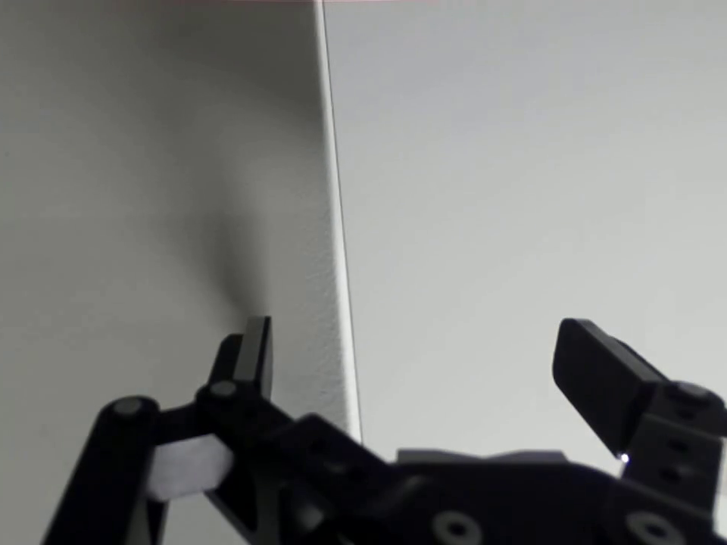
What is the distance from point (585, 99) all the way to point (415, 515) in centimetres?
42.1

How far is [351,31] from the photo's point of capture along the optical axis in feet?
1.364

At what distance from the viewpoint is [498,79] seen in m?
0.419

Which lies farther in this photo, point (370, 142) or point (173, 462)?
point (370, 142)

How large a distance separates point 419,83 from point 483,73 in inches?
2.04

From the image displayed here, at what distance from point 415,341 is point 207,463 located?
246 millimetres

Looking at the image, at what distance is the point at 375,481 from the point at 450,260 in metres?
0.288

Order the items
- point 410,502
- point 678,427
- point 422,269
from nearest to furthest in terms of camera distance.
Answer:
point 410,502 → point 678,427 → point 422,269

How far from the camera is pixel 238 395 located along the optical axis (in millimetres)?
112

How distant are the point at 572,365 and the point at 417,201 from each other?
0.754ft

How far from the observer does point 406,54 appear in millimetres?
415

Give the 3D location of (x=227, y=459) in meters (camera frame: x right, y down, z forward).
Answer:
(-0.030, 0.041, 0.111)

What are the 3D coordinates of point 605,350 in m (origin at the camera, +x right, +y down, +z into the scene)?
(0.062, 0.020, 0.141)

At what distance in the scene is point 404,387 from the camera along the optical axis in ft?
1.116

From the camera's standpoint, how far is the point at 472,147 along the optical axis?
1.299ft

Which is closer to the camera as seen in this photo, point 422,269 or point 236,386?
point 236,386

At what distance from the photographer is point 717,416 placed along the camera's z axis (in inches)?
4.55

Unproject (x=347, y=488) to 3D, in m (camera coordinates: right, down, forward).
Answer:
(-0.003, 0.034, 0.081)

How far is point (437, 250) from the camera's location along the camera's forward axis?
0.363 m

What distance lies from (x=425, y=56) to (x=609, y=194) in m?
0.174

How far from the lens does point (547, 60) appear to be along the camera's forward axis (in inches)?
16.91

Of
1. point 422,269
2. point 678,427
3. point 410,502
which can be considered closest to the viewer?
point 410,502
